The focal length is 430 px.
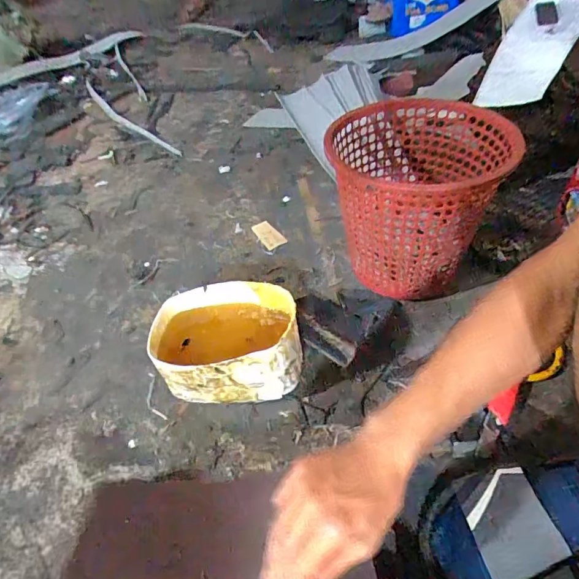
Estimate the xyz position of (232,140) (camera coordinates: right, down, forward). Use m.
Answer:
(-0.148, -0.384, 1.109)

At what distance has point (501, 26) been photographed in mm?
1036

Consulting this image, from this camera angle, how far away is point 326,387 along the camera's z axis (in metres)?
0.615

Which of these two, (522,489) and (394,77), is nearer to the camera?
(522,489)

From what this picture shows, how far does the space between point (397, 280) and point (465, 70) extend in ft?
2.359

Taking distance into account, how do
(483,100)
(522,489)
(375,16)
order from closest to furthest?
(522,489), (483,100), (375,16)

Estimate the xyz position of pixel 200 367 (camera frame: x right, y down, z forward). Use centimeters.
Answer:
(-10.7, 9.4, 51.7)

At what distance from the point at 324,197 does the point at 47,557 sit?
2.418 feet

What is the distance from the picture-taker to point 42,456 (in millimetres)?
594

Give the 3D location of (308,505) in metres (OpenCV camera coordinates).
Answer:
(0.016, 0.176, 0.350)

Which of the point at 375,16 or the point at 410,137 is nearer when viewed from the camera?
the point at 410,137

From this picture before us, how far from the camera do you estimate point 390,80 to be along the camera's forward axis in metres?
1.183

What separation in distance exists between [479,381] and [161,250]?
643 millimetres

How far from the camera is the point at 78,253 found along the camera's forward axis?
875 millimetres

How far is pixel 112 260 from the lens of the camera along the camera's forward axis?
83.6cm

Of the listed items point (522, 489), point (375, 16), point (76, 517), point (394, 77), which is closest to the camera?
point (522, 489)

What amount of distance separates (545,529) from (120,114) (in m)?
1.447

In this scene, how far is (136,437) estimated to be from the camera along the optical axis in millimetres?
598

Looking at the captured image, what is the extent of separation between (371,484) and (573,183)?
0.634 meters

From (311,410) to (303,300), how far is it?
0.189 m

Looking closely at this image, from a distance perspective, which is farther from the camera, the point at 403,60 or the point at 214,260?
the point at 403,60

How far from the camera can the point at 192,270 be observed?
0.796 metres

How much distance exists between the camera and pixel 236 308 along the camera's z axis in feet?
2.039
